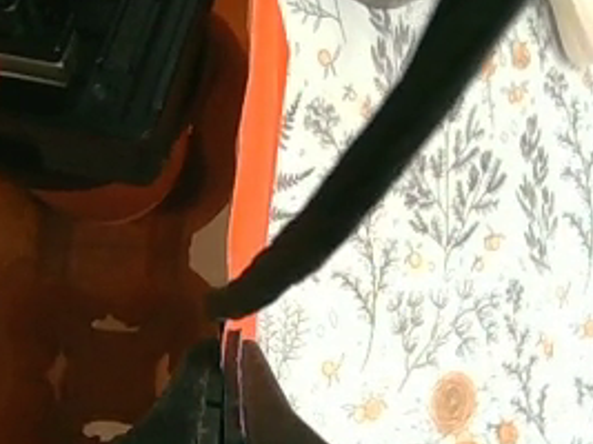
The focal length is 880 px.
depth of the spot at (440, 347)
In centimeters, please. Around 55 centimeters.
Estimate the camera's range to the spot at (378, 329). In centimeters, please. Around 52 centimeters.
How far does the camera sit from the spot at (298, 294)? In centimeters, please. Around 49 centimeters.
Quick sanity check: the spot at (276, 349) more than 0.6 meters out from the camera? No.
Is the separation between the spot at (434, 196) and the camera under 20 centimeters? No.
